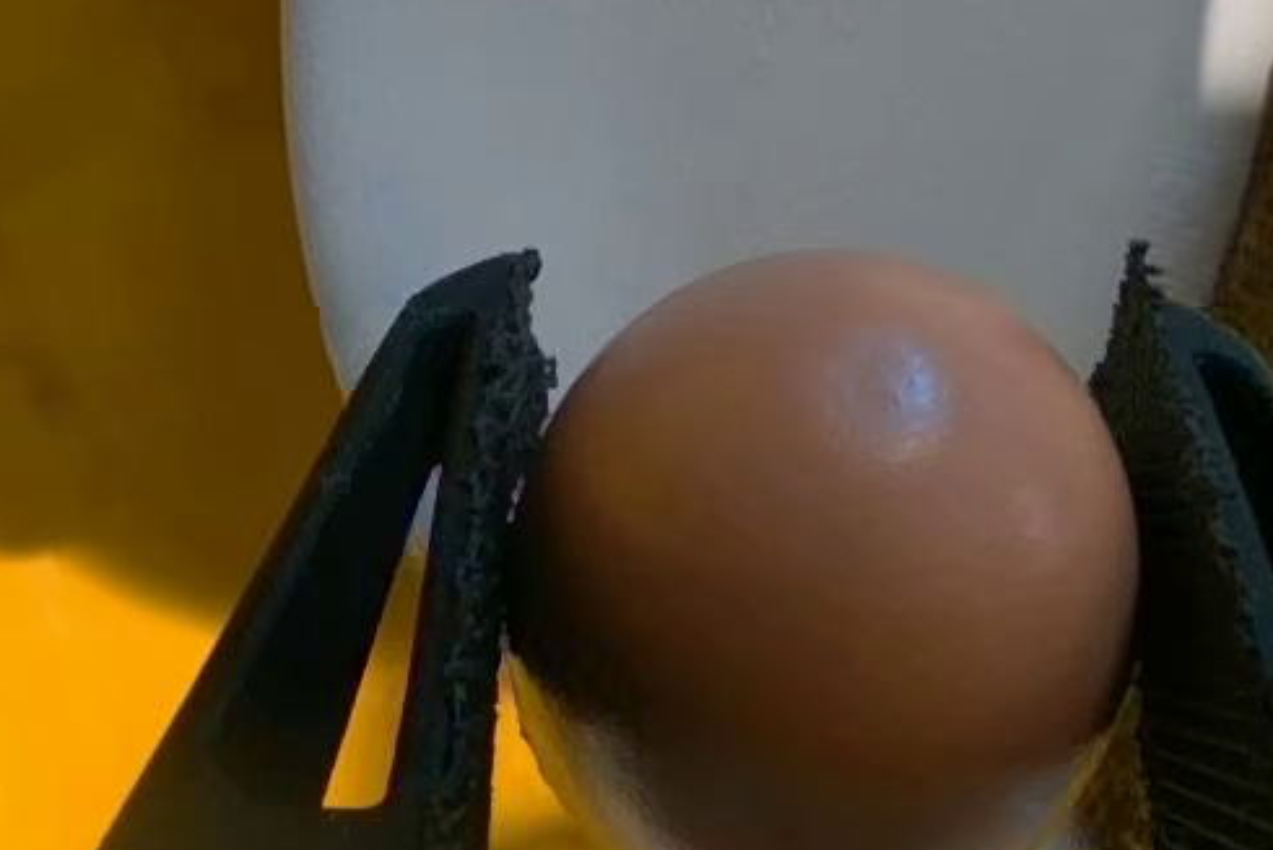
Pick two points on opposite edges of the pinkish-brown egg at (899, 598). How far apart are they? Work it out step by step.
True size ≈ 3.7 cm
Edge pixels: (517, 569), (1131, 616)
Size in the image = √((1131 − 517)² + (616 − 569)²) = 616 px
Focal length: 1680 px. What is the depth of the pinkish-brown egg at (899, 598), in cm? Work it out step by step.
Distance from the camera = focal length × true size / size in the image = 1680 × 3.7 / 616 = 10.1 cm
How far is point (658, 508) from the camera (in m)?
0.097
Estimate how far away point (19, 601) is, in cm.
14.7
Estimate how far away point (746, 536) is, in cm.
9.5
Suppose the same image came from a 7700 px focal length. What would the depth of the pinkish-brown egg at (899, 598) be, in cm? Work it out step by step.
Distance from the camera = focal length × true size / size in the image = 7700 × 3.7 / 616 = 46.2 cm
